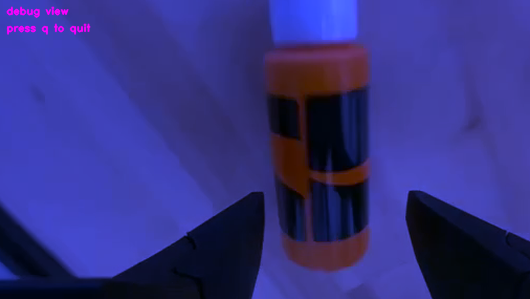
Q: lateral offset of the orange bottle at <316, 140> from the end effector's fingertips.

left by 0.9 cm

